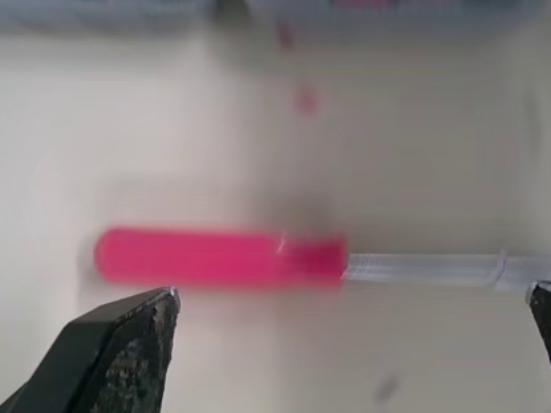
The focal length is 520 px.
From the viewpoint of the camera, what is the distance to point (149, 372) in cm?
8.5

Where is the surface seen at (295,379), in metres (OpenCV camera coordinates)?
(0.007, 0.058, 0.171)

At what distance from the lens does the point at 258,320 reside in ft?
0.578

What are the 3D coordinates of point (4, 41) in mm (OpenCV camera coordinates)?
(-99, -60, 201)

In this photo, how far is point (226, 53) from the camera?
0.663ft

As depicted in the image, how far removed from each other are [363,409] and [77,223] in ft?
0.384

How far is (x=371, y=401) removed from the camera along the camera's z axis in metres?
0.169

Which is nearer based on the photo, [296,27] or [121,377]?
[121,377]

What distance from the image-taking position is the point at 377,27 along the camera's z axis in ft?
0.662

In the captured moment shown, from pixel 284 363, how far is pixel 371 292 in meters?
0.039

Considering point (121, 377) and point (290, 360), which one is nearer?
point (121, 377)

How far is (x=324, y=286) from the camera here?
7.13 inches

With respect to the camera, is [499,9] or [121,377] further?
[499,9]

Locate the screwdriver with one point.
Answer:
(219, 259)

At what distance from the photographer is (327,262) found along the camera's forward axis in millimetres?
183

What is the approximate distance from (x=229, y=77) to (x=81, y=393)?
0.508 feet

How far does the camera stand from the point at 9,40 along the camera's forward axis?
201 millimetres

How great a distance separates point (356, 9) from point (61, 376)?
16.9cm
